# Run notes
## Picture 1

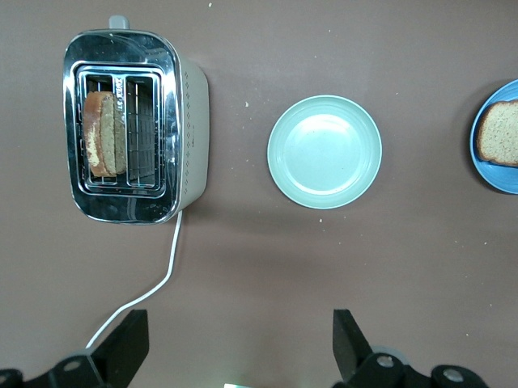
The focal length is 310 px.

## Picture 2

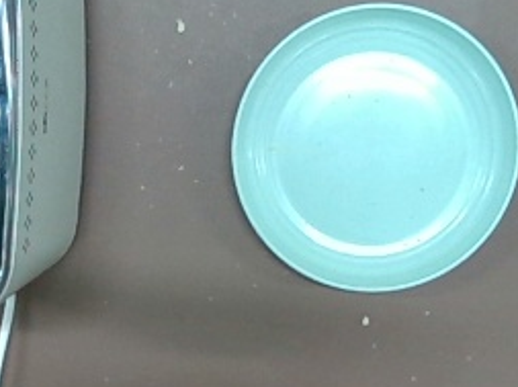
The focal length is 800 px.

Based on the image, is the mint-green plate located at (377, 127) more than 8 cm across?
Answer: Yep
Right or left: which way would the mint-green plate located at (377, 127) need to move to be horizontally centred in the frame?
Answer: Left
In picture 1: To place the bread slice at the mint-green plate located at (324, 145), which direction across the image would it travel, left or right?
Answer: Left
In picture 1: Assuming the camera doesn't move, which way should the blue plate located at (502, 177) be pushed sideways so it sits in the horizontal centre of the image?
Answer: Left
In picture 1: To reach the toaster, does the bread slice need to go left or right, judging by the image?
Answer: Left
